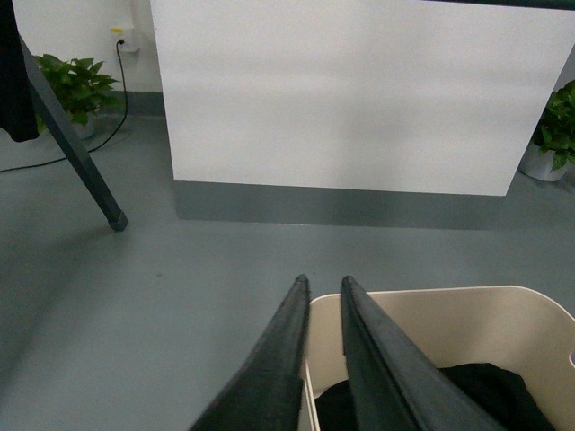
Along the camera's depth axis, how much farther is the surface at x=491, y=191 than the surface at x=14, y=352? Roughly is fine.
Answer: Roughly 33 cm
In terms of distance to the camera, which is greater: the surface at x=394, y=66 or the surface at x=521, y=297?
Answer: The surface at x=394, y=66
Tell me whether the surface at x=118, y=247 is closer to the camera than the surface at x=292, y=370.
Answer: No
